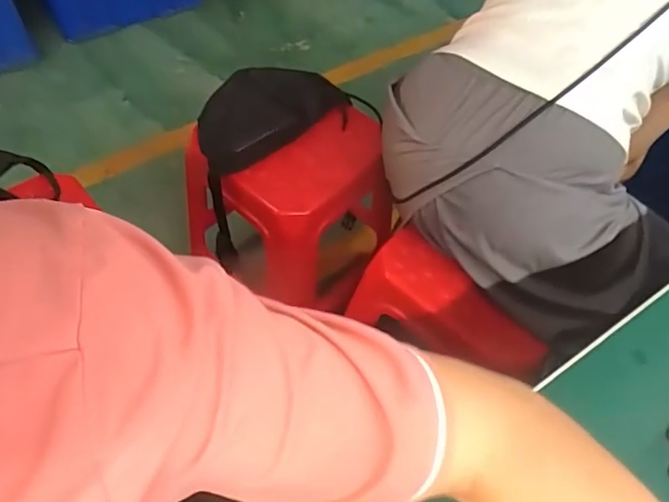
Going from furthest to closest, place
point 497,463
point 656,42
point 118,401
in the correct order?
point 656,42
point 497,463
point 118,401

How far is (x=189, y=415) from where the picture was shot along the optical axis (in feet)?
0.578

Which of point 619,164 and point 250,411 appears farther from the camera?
point 619,164

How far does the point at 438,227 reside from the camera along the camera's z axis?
2.399ft

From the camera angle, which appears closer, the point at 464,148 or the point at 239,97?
the point at 464,148

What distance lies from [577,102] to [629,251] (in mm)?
201

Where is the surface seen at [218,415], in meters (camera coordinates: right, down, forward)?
(-0.040, 0.056, 0.181)

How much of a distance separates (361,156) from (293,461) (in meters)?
0.770

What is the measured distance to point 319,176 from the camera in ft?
2.961

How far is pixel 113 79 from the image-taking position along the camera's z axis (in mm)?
1677

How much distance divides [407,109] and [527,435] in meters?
0.616

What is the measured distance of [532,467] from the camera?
0.677ft

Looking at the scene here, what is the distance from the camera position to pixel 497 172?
650mm

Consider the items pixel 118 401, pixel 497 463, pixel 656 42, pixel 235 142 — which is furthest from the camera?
pixel 235 142

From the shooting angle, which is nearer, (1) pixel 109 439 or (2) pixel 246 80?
(1) pixel 109 439

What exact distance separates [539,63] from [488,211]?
0.624ft

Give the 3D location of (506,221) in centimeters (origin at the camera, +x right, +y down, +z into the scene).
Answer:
(21.4, -3.6, 66.0)

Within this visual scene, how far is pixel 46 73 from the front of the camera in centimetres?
169.8

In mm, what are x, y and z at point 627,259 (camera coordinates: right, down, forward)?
(373, 11, 673)

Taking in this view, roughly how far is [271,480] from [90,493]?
6.3 centimetres

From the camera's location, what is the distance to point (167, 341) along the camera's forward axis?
171 millimetres

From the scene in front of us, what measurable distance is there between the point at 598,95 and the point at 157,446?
2.088ft

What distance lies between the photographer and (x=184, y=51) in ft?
5.843
